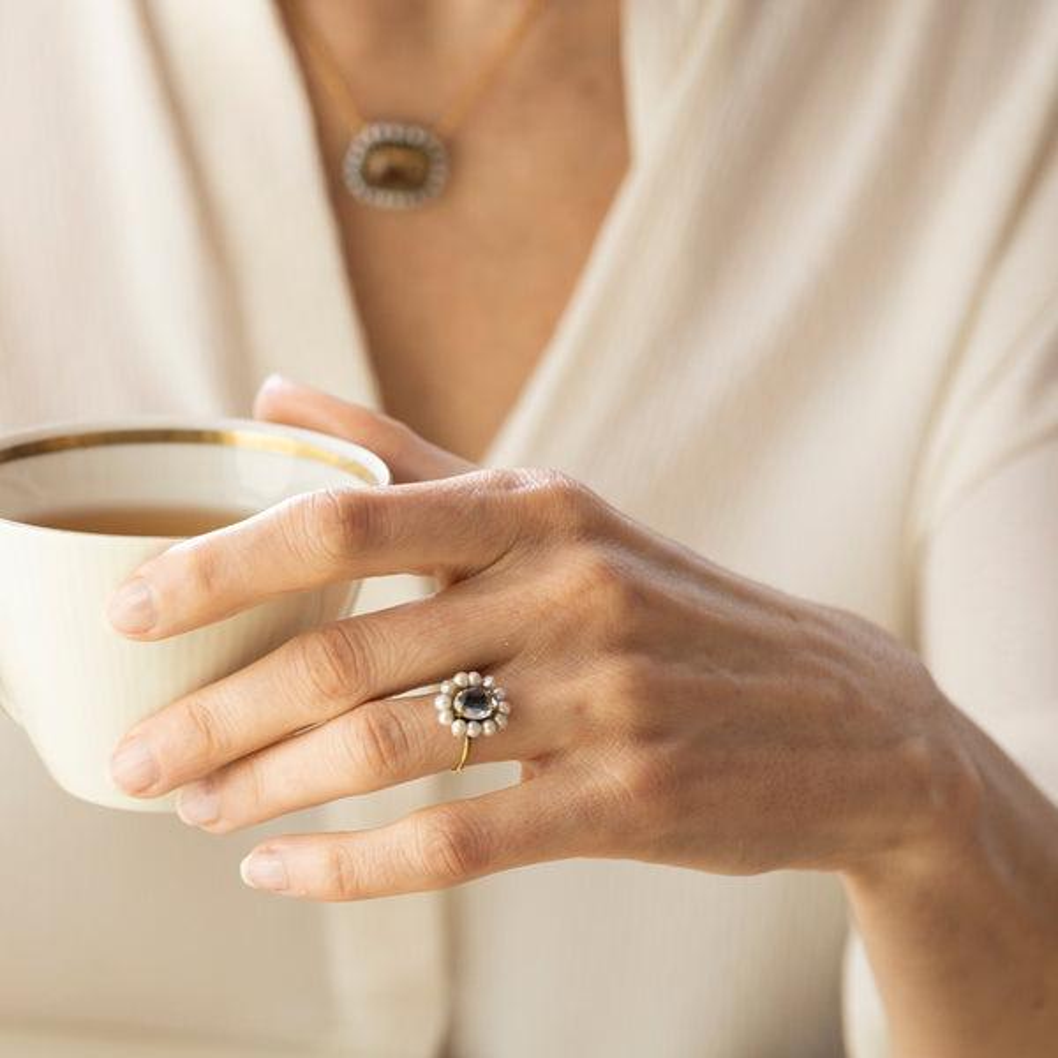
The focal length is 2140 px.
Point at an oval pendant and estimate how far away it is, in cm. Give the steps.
Pixel: (394, 166)
Endpoints: (342, 168), (447, 163)
Apparent size = √((447 - 342)² + (168 - 163)²) = 105 px
Physical size ≈ 2.8 cm
Distance from the camera = focal length · physical size / apparent size = 2140 · 2.8 / 105 = 57.1 cm
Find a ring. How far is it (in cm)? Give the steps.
Pixel: (471, 709)
Endpoints: (459, 771), (475, 672)
Apparent size = √((475 - 459)² + (771 - 672)²) = 100 px
Physical size ≈ 1.7 cm
Distance from the camera = focal length · physical size / apparent size = 2140 · 1.7 / 100 = 36.4 cm
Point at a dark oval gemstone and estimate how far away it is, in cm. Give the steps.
Pixel: (395, 166)
Endpoints: (360, 164), (429, 168)
Apparent size = √((429 - 360)² + (168 - 164)²) = 69 px
Physical size ≈ 1.9 cm
Distance from the camera = focal length · physical size / apparent size = 2140 · 1.9 / 69 = 58.9 cm
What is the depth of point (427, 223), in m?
0.59
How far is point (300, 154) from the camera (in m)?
0.56
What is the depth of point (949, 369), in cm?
58.7
